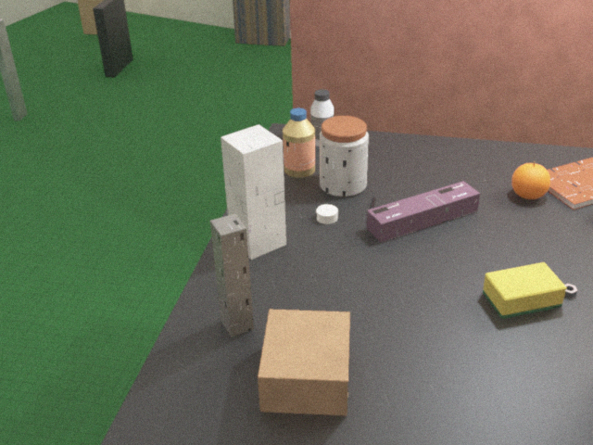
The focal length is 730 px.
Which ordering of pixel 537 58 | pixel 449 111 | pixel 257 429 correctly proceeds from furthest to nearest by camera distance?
pixel 449 111 → pixel 537 58 → pixel 257 429

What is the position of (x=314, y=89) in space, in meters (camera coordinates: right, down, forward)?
(0.045, -0.330, 1.822)

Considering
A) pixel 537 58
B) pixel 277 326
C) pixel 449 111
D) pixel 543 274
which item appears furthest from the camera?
pixel 449 111

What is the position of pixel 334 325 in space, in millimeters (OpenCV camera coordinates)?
(51, 138, 979)

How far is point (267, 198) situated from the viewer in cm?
116.5

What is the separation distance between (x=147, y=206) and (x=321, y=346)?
1.933 meters

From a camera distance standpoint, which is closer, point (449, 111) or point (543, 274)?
point (543, 274)

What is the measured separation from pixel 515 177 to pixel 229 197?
0.520 m

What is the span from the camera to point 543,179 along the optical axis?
1299 mm

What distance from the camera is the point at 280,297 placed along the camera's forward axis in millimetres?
1128

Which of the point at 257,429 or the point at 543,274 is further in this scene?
the point at 543,274

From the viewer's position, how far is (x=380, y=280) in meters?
1.155

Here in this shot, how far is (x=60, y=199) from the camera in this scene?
2827 mm

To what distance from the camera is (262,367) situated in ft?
3.014

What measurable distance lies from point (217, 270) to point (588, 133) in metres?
1.106

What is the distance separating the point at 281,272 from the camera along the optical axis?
1179mm

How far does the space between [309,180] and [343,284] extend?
31.9 centimetres

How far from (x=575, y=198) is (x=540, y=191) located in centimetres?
6.7

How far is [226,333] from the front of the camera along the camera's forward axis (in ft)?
3.490

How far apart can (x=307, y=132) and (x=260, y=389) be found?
0.597 m

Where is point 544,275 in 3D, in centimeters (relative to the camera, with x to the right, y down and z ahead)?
(36.9, 7.9, 109.5)

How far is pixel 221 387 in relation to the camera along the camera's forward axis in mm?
977
